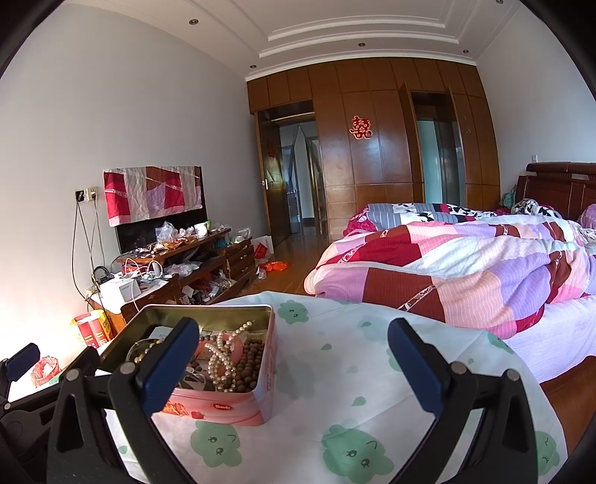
Tell me the distance between the camera and pixel column 134, row 338.
[1] 5.0 inches
[2] 9.6 inches
[3] 35.8 inches
[4] 18.6 inches
Answer:
[2] 9.6 inches
How far does the bed at column 466, row 268 lie from the point of view of this shot?
[1] 7.6 inches
[2] 11.7 inches
[3] 17.8 inches
[4] 27.3 inches
Answer:
[3] 17.8 inches
In this picture, how far from the camera is pixel column 241, row 64?
[1] 90.8 inches
[2] 55.5 inches
Answer:
[1] 90.8 inches
what is distance of pixel column 314, row 362 to the camera
[1] 19.9 inches
[2] 4.3 inches
[3] 9.3 inches
[4] 42.6 inches
Answer:
[3] 9.3 inches
